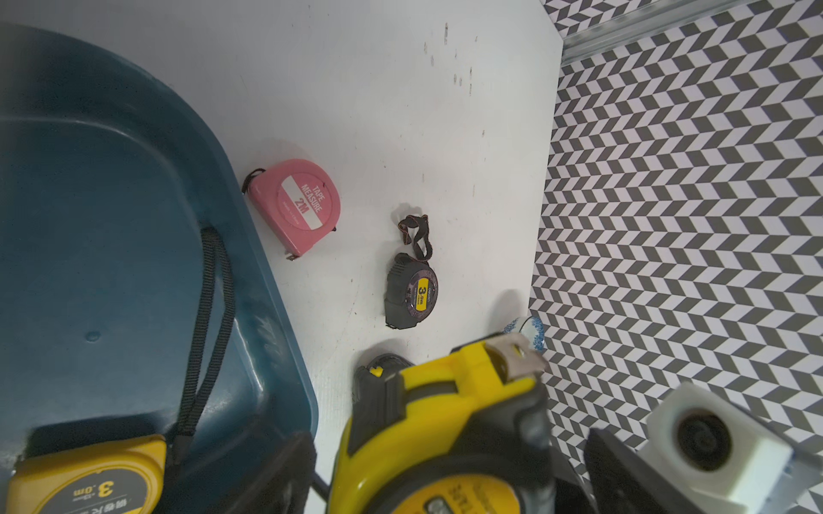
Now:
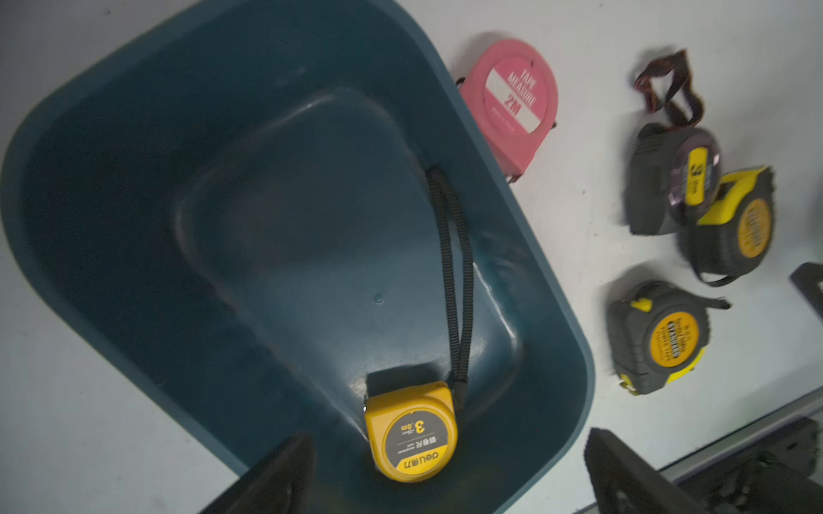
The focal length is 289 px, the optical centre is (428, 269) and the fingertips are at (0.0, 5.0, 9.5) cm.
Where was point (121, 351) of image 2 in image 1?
out of view
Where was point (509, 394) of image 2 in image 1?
[242, 444]
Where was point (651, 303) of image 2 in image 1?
[382, 371]
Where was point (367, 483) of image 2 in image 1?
out of view
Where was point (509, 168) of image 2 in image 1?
[290, 249]
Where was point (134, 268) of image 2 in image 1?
out of view
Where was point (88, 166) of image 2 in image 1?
out of view
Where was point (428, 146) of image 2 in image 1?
[210, 208]
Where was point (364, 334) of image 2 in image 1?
[52, 378]
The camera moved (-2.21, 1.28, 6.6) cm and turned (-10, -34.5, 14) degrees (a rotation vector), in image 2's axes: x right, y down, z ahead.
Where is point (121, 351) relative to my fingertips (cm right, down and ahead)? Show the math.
Match in image 1: out of view, so can't triangulate
Estimated depth ≈ 10.9 cm
Right of the camera ≈ -11.7 cm
Down from the camera ≈ 2.9 cm
Offset = (right, down, depth) - fingertips = (-11.7, 2.9, 10.9) - (0.0, 5.0, 9.5) = (-11.7, -2.1, 1.4) cm
If I closed now, would that point be between the fingertips? no
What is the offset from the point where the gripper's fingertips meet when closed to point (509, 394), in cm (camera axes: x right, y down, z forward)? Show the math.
Match in image 1: (242, 444)
Lens distortion: small, but non-square pixels can throw off triangulation
Estimated depth ≈ 21.6 cm
Right of the camera ≈ 6.0 cm
Down from the camera ≈ 8.7 cm
Offset = (right, down, depth) - fingertips = (6.0, 8.7, 21.6) - (0.0, 5.0, 9.5) = (6.0, 3.7, 12.1) cm
If I closed now, would that point be between the fingertips? no
